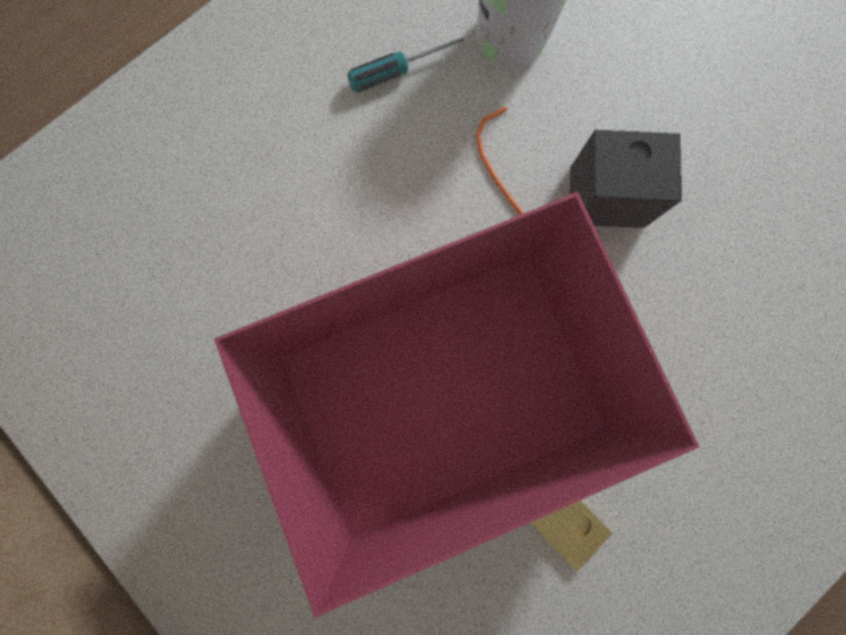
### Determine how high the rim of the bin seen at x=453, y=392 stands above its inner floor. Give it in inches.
approx. 6.1 inches

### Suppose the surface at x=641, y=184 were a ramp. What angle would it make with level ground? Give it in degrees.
approx. 0°

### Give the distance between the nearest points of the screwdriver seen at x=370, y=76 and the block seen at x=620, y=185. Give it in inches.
approx. 6.4 inches

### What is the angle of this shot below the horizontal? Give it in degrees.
approx. 82°

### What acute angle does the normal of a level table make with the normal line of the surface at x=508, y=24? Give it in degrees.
approx. 87°

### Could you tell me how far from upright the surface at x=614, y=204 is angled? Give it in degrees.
approx. 0°

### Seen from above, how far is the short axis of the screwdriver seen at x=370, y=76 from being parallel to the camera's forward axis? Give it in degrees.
approx. 23°

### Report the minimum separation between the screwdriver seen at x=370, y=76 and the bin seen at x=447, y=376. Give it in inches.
approx. 8.3 inches

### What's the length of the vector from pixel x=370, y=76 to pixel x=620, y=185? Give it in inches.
approx. 10.1 inches

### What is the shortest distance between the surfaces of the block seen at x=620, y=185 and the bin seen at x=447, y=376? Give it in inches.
approx. 2.0 inches

